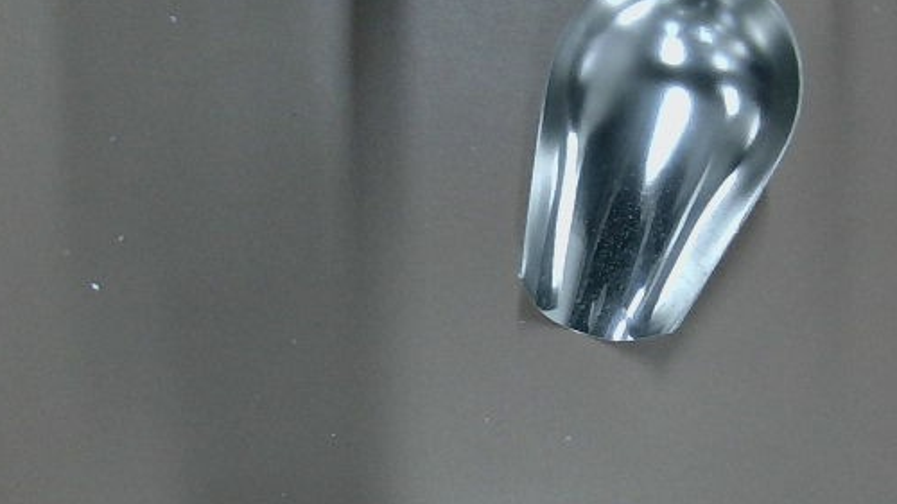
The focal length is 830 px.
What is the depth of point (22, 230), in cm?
35.2
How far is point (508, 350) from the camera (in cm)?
35.7
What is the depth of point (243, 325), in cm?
35.5
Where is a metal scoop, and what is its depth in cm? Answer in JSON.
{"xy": [670, 110], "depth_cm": 32.9}
